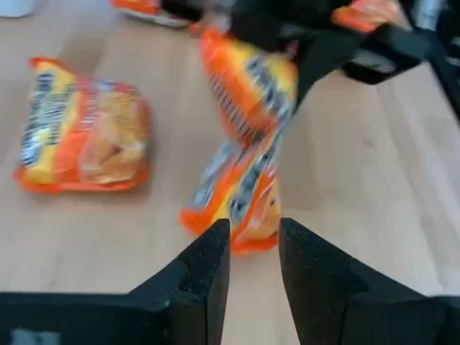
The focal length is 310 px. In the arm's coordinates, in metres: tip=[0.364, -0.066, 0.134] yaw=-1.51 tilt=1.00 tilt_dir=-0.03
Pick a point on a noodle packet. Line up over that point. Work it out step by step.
Noodle packet: pixel (245, 135)
Going straight down, the gripper lands at: (212, 317)
Gap right in the image ≈ 0.007 m
Gap up in the image ≈ 0.078 m
Image right, in the arm's axes = (cos(yaw), sin(yaw)) = (cos(-1.51), sin(-1.51)) = (0.061, -0.998)
Image up, in the arm's axes = (-sin(yaw), cos(yaw)) = (0.998, 0.061)
Move = gap right × image right + gap up × image up = 0.007 × (0.061, -0.998) + 0.078 × (0.998, 0.061) = (0.078, -0.002) m
Goal = tip + move = (0.364, -0.066) + (0.078, -0.002) = (0.442, -0.068) m
Length of the move = √(0.078² + (-0.002)²) = 0.078 m
Lined up before the move (within 0.02 m)? 0.078 ≥ 0.02, so no
